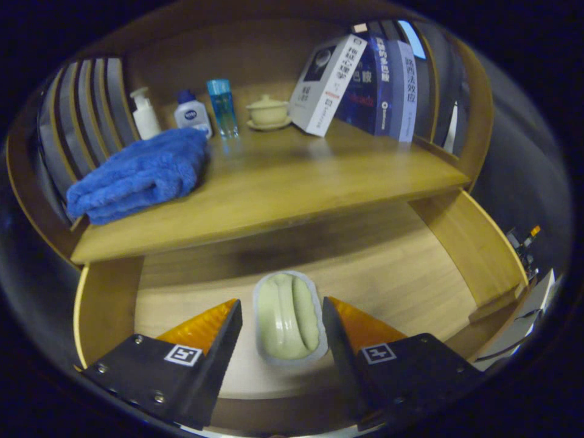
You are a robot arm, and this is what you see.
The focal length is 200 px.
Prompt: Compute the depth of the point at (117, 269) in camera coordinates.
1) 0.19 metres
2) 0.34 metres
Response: 1

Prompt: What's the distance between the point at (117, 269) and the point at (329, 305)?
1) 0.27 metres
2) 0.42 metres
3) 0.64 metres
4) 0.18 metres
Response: 1

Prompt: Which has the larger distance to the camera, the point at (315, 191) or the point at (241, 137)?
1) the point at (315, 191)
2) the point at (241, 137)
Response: 2

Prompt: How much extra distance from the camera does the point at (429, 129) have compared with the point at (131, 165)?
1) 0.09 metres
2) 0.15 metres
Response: 1

